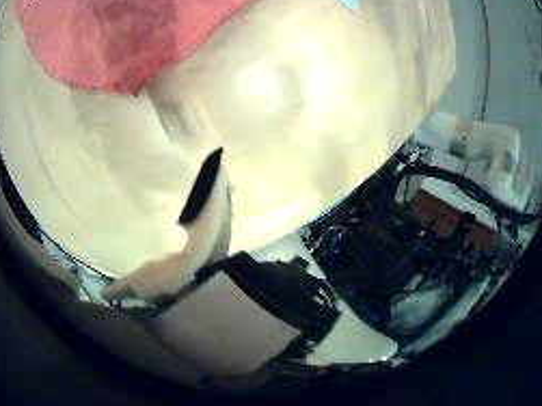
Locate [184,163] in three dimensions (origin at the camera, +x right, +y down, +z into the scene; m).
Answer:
(-0.074, -0.028, 0.134)

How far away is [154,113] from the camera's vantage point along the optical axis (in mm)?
96

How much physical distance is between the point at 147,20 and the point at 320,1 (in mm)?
153

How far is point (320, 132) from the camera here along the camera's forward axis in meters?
0.16

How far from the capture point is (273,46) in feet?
0.28

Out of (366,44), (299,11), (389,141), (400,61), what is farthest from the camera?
(389,141)

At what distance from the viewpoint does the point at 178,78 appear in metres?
0.08

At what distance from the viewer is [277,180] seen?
0.18 meters

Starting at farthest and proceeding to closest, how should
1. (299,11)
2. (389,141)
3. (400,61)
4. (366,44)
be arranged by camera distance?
(389,141)
(400,61)
(366,44)
(299,11)

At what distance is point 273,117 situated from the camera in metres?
0.13

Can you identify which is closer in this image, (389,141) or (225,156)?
(225,156)

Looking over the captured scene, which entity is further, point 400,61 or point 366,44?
point 400,61

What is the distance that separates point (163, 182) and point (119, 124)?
64 mm

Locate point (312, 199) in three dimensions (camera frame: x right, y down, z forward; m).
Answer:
(0.054, -0.002, 0.232)

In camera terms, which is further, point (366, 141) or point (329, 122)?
point (366, 141)

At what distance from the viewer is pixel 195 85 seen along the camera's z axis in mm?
90

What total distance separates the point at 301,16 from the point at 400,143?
11.62 inches

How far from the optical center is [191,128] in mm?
114

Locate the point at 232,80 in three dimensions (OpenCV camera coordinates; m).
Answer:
(-0.031, -0.086, 0.096)

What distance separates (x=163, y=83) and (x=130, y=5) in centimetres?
6.8

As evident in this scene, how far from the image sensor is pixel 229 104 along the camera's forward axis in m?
0.11

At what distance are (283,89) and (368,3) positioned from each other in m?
0.15

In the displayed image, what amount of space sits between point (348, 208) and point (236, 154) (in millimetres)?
339
